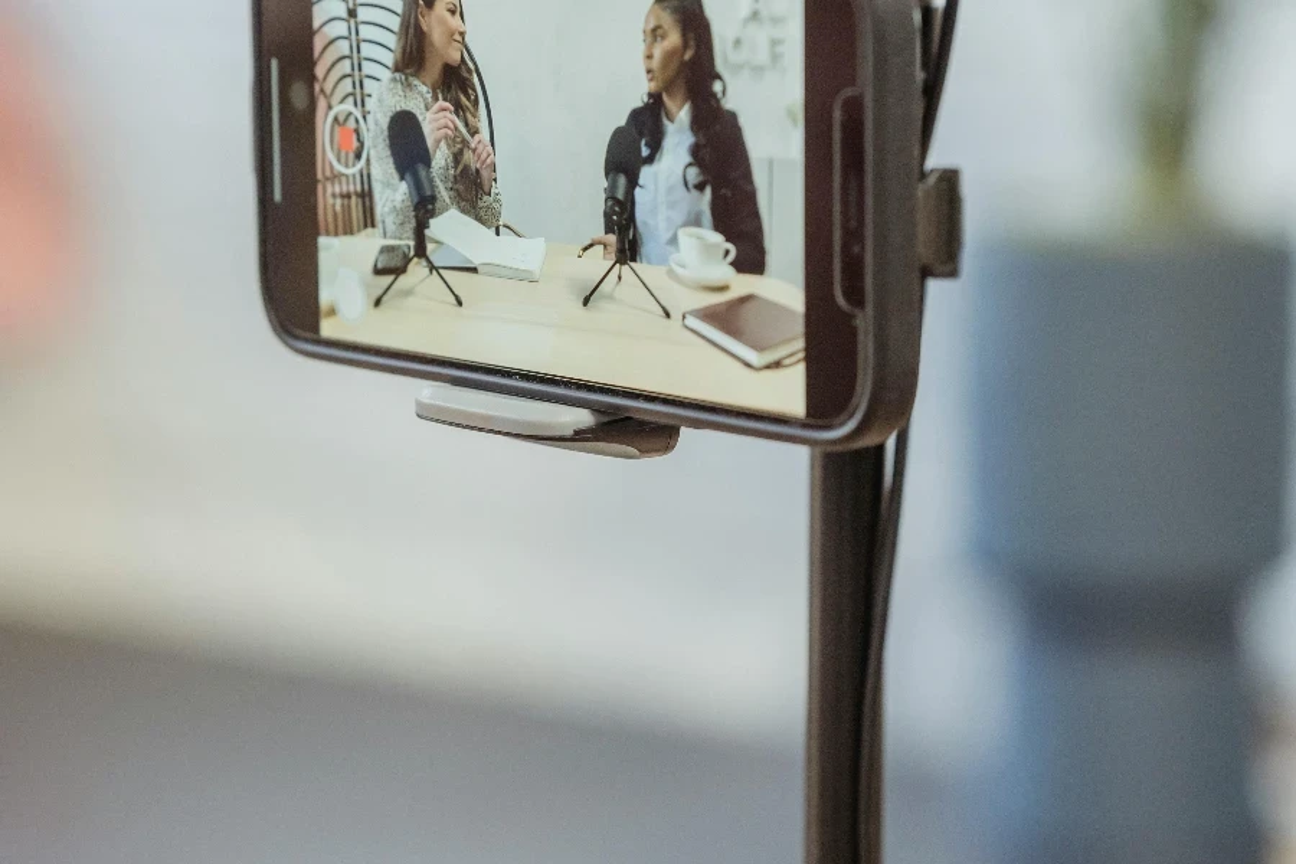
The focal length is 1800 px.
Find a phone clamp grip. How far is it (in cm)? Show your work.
Pixel: (547, 424)
Edge pixels: (415, 401), (674, 447)
Span in pixels = sqrt((674 - 415)^2 + (447 - 401)^2) = 263 px
Actual span: about 5.8 cm
Distance from the camera = focal length * actual span / span in pixels = 1800 * 5.8 / 263 = 39.7 cm
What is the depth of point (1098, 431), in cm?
56.4
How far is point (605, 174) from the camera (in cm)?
41.1
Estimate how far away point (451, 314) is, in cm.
44.5
